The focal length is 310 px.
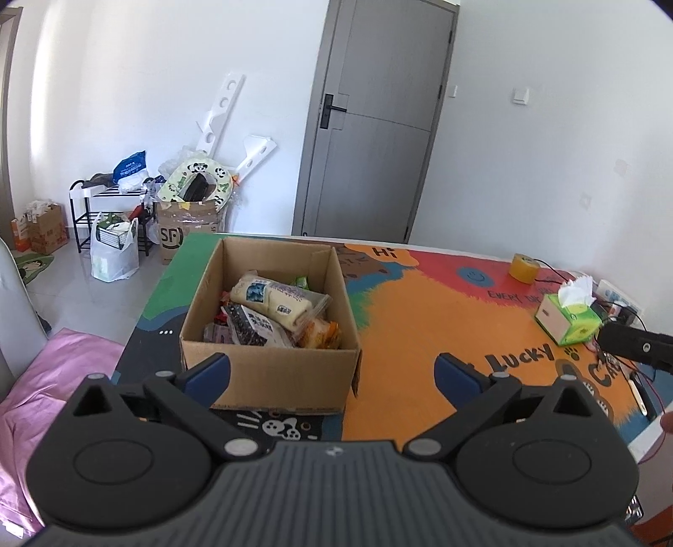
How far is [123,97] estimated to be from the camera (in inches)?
55.56

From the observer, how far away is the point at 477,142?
1.448 m

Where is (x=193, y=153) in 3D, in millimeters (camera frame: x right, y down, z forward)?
(-749, -686, 1464)

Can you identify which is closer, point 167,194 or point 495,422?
point 495,422

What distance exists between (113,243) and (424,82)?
2171 mm

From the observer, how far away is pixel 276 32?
4.653 feet

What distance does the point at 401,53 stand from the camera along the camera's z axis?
158.7 centimetres

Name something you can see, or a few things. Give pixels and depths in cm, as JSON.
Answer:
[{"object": "dark printed packet", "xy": [252, 326], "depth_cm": 27.6}, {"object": "colourful desk", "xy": [420, 319], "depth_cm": 48.6}, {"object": "orange packet", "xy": [321, 334], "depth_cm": 31.2}, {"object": "pale snack packet", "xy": [274, 301], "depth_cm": 34.4}]

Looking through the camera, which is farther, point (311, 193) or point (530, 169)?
point (311, 193)

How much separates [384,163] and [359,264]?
1597 mm

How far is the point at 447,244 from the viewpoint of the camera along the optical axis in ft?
5.812

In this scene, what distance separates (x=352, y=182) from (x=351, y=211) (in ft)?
0.686

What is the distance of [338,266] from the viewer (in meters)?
0.373

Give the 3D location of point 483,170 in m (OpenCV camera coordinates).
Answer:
(0.780, -0.577, 1.417)

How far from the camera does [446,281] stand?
0.615 metres

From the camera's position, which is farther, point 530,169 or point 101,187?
point 101,187

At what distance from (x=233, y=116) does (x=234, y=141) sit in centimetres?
16.5

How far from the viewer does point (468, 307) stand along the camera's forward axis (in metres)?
0.540
